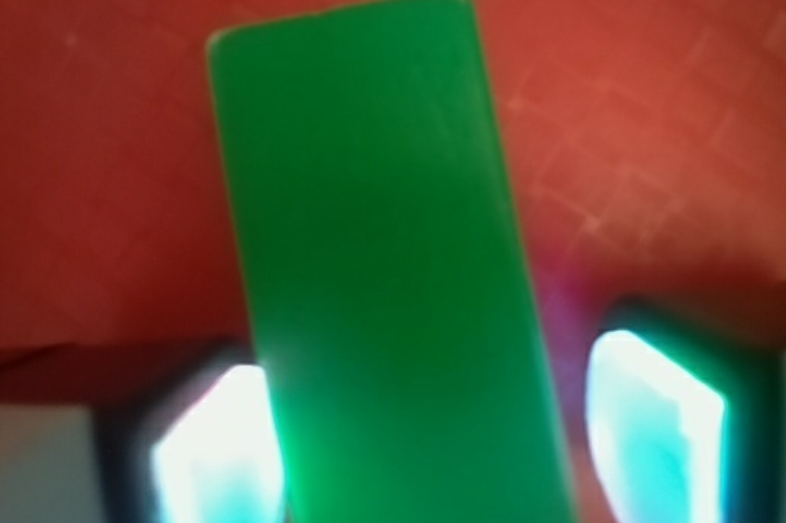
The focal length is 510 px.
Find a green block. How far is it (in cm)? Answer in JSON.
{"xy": [396, 331], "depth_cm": 5.4}
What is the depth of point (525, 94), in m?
0.066
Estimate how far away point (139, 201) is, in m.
0.066
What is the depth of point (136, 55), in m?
0.067
